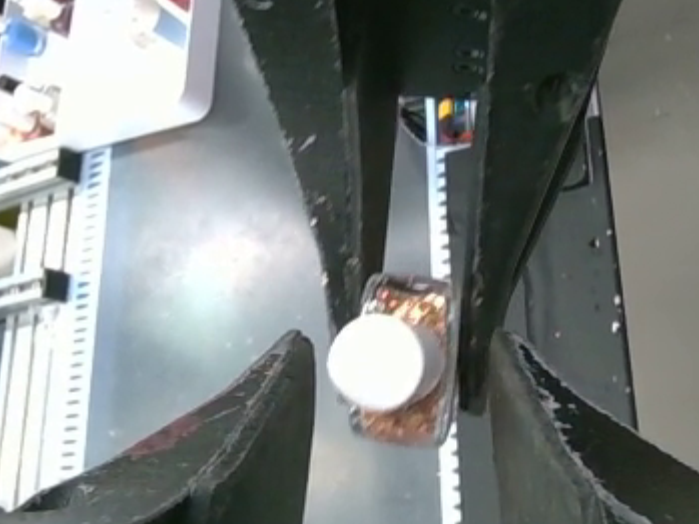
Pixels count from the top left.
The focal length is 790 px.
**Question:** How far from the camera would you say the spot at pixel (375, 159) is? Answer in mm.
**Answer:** Approx. 164 mm.

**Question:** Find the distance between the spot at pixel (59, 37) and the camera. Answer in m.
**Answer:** Approx. 0.816 m.

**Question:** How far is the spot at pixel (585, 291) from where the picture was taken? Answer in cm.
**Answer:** Approx. 48.7 cm.

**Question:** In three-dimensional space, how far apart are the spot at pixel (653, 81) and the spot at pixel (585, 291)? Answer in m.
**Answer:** Approx. 0.147 m.

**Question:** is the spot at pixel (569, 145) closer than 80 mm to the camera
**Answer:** No.

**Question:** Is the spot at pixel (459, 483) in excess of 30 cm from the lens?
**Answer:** Yes.

